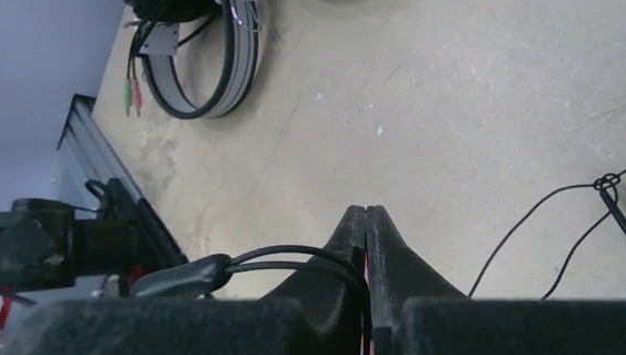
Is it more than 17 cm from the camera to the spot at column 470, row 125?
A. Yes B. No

A

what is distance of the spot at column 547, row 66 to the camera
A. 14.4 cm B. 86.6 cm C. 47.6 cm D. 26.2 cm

D

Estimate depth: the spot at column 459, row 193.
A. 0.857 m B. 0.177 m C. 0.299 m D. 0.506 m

C

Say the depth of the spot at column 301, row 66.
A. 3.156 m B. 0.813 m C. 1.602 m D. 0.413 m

D

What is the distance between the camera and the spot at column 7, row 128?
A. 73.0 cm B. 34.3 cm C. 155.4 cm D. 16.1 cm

A

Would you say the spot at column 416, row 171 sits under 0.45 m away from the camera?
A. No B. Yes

B

